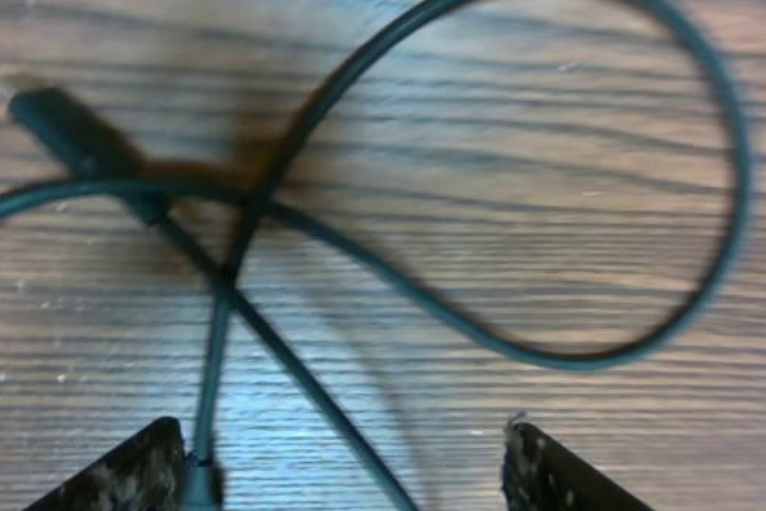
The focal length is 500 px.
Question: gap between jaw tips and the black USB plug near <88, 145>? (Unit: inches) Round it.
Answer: 3

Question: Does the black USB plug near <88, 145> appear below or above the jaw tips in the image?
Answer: above

